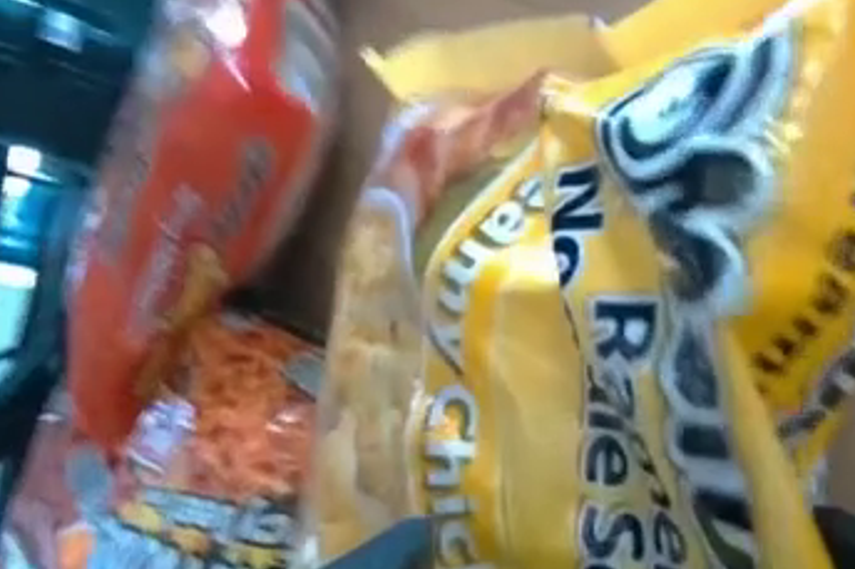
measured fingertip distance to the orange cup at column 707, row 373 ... Not found.
